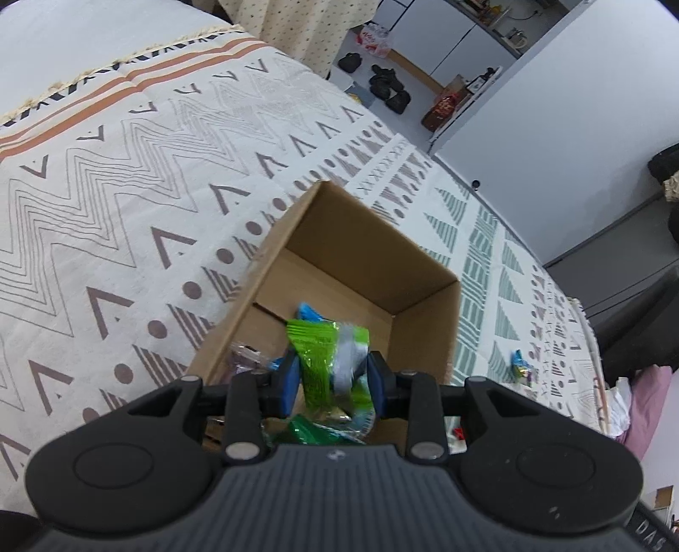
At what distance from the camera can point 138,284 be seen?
0.739 ft

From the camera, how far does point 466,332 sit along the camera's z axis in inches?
15.52

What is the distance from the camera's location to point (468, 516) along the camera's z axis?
40 mm

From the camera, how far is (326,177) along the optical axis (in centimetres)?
40.6

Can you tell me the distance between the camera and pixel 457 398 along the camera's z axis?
94 millimetres

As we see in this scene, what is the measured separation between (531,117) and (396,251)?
1.353m

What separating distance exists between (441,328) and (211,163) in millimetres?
292

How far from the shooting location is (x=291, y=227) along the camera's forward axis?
0.199 m

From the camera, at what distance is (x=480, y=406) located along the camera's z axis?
0.076 m

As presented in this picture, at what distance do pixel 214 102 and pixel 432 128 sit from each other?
63.89 inches

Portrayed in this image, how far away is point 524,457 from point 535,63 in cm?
149.8

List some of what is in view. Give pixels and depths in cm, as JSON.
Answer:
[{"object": "bed", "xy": [127, 203], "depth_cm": 24.7}, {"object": "open box", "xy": [424, 336], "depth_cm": 26.9}, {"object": "green pack", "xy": [322, 361], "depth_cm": 13.7}]

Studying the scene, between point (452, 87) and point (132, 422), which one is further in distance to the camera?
point (452, 87)

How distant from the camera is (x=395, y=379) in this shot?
0.354 feet

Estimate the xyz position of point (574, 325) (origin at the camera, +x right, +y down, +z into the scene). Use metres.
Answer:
(0.558, 0.097, 0.575)

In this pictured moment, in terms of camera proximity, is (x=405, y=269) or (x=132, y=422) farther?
(x=405, y=269)

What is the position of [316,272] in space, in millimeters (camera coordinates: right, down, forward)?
(-18, -10, 308)

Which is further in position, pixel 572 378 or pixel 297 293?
pixel 572 378
